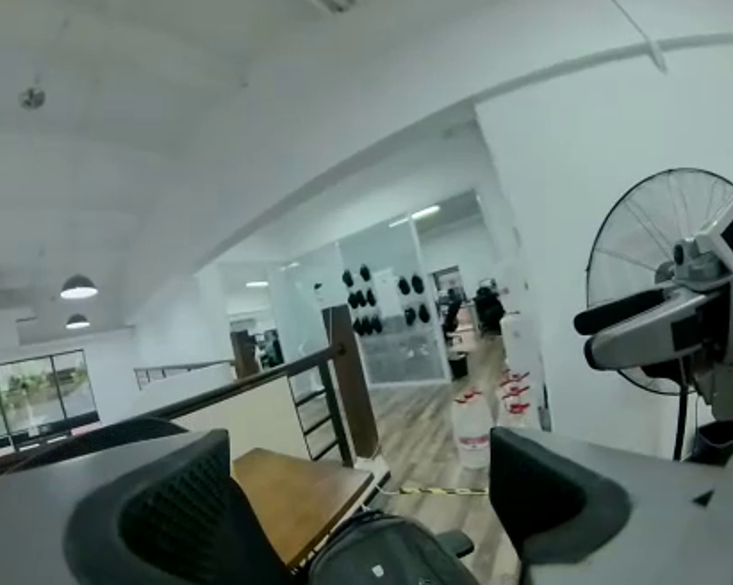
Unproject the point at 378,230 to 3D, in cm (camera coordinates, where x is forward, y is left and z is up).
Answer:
(383.6, -18.1, 89.2)

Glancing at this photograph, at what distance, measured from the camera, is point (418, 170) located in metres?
3.352

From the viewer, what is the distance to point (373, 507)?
4.568 ft

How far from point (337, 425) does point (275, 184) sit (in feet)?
5.937

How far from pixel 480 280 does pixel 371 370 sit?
345.7 cm

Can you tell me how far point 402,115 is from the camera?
1.383 metres

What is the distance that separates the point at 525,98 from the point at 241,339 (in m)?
3.002

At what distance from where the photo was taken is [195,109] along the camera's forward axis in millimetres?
2295

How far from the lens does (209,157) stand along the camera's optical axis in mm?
2444

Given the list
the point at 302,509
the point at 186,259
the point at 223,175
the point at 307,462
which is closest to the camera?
the point at 302,509

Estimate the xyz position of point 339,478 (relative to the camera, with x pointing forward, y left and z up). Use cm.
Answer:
(71.1, 8.1, -56.5)

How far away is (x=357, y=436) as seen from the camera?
1843mm

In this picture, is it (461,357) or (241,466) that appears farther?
(461,357)

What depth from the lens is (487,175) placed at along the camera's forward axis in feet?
9.677

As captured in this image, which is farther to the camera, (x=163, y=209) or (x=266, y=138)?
(x=163, y=209)

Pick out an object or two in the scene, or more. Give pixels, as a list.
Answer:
- fan (646, 243)

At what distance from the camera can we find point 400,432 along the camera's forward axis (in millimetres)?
2379

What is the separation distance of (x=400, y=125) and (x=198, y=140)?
2504 millimetres
